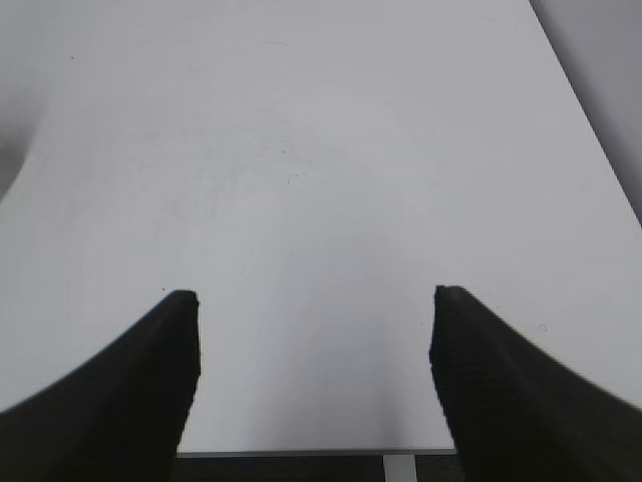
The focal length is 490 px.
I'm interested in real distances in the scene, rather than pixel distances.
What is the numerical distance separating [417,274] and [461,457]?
30.4 centimetres

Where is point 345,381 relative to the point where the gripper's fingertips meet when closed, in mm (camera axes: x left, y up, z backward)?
(-17, -87, -230)

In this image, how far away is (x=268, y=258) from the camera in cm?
40.8

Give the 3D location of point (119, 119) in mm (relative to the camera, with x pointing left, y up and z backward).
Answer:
(204, 103, -498)

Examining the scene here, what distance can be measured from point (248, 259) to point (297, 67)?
258 millimetres

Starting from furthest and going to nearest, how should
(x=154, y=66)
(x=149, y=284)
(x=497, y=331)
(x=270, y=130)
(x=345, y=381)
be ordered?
(x=154, y=66) > (x=270, y=130) > (x=149, y=284) > (x=345, y=381) > (x=497, y=331)

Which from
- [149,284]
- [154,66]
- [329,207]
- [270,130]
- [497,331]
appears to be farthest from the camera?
[154,66]

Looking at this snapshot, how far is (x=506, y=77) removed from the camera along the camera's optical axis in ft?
1.835

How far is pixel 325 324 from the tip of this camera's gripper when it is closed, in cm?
26.0

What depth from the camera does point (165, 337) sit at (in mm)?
95

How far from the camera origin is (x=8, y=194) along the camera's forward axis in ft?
1.434

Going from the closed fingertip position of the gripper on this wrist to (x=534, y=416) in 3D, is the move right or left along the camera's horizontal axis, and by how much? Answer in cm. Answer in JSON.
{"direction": "right", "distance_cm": 3.2}

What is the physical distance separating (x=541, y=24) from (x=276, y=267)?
1.586 ft

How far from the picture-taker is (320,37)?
593 mm

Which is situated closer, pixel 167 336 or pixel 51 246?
pixel 167 336

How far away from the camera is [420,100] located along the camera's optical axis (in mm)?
532

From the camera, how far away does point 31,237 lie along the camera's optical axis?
41.2 centimetres

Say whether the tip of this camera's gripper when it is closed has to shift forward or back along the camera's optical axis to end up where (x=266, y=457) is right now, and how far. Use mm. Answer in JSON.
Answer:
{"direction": "forward", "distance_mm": 211}

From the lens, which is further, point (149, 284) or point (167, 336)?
point (149, 284)

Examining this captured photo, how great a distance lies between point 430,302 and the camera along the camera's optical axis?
0.390 meters

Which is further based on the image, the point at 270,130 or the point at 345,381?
the point at 270,130

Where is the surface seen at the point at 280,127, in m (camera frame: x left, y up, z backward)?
(0.044, 0.097, -0.500)

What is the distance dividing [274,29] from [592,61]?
376 millimetres

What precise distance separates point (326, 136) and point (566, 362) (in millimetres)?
289

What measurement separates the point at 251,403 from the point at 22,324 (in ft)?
0.594

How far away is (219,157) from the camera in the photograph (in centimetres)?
47.3

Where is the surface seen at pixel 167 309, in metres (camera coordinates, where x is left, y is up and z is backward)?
(0.033, -0.018, -0.104)
